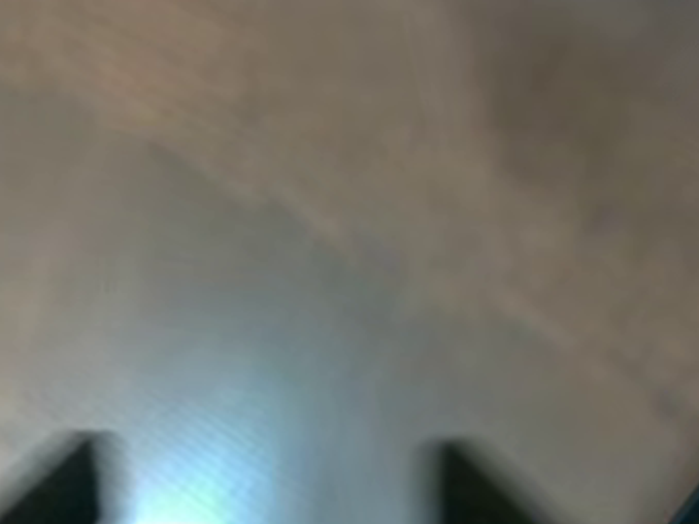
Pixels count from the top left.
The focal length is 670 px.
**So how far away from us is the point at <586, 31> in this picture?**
Somewhere near 36.5 centimetres.

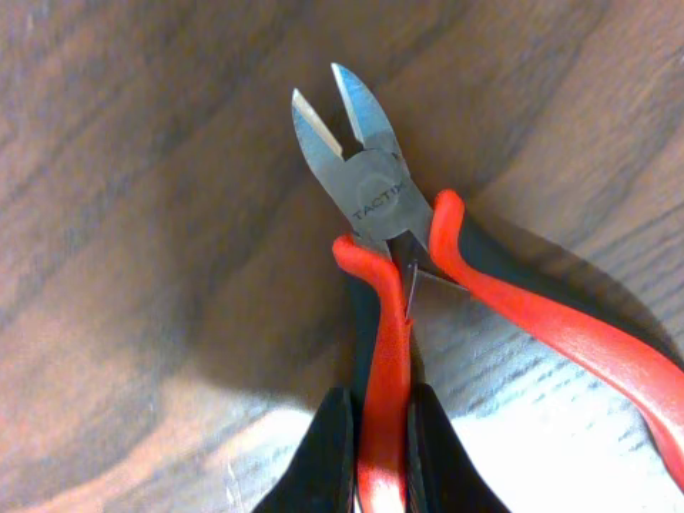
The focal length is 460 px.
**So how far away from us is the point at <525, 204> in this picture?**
Somewhere near 8.2 centimetres.

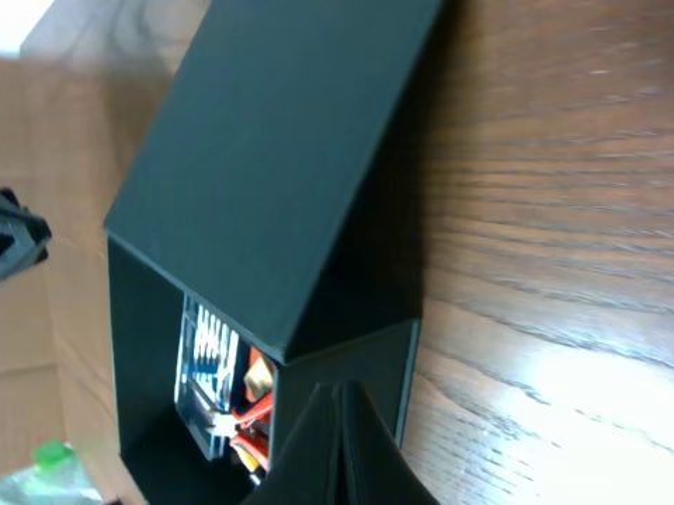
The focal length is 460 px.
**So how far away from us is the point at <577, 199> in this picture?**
Somewhere near 15.7 centimetres.

